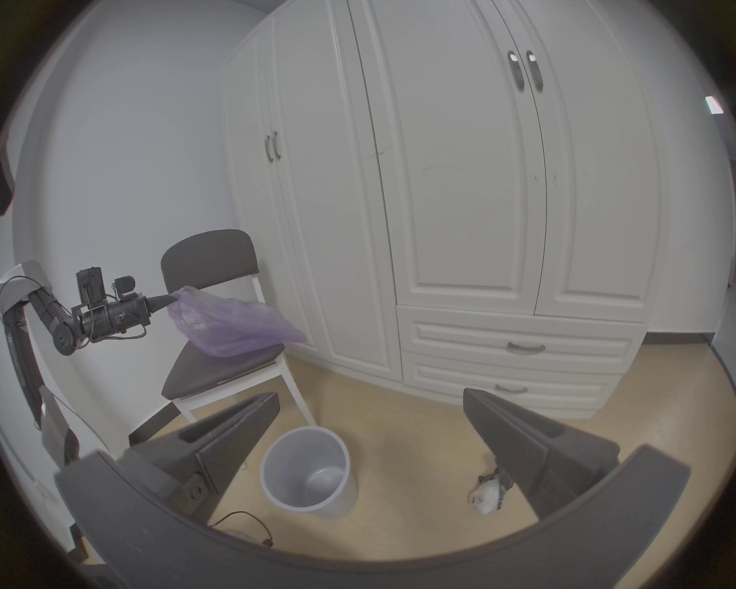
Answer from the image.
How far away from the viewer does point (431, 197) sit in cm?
Close to 45 centimeters.
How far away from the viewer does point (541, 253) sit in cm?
Close to 37 centimeters.
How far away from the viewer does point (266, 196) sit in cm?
Close to 70 centimeters.
